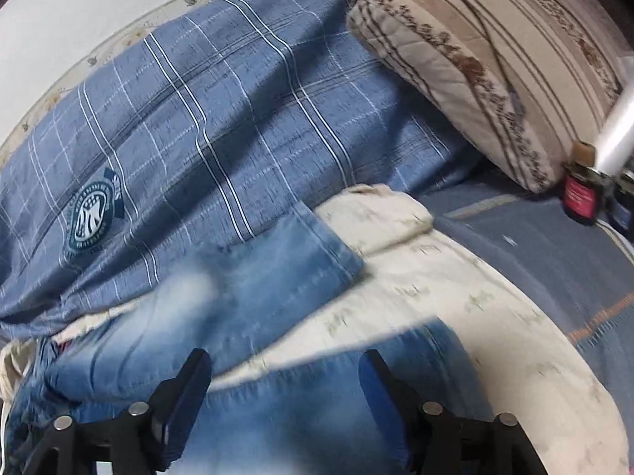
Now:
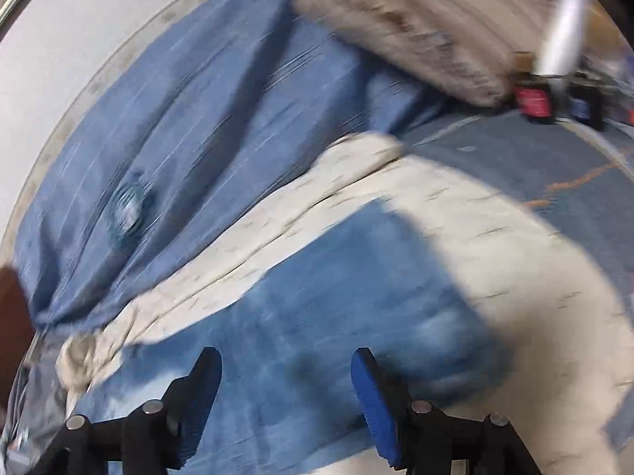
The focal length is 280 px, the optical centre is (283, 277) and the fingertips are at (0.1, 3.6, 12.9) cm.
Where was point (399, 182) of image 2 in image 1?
[434, 270]
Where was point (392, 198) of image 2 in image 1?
[429, 291]
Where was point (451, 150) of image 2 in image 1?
[486, 236]
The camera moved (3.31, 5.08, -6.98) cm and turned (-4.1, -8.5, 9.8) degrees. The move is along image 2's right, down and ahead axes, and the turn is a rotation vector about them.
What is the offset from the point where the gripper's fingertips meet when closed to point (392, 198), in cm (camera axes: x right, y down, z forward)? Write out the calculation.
Same point in image 1: (429, 291)
Lens distortion: large, but it has little effect on this depth
Corrected for the turn = (429, 291) rotated by (4.1, 8.5, -9.8) degrees = (485, 240)
Disparity in x = 485 - 392 = 93 px
Pixels from centre = 485 - 283 = 202 px
Depth = (focal length * move right - pixels from centre * move ahead) / disparity = (280 * 3.31 - 202 * (-6.98)) / 93 = (926.8 - (-1409.96)) / 93 = 2336.76 / 93 = 25.1 cm
Right of the camera: about 10.7 cm
Down from the camera: about -7.8 cm
From the fingertips = (right, down, depth) - fingertips = (10.7, -7.8, 25.1) - (0.1, 3.6, 12.9) = (10.6, -11.4, 12.2) cm
If I closed now, would that point be between the fingertips? no
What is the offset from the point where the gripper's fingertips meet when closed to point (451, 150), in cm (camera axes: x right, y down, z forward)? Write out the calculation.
Same point in image 1: (486, 236)
Lens distortion: too large to triangulate
Depth by eye: about 23.5 cm
Right of the camera: about 17.8 cm
Down from the camera: about -13.5 cm
From the fingertips = (right, down, depth) - fingertips = (17.8, -13.5, 23.5) - (0.1, 3.6, 12.9) = (17.7, -17.1, 10.6) cm
If I closed now, would that point be between the fingertips? no
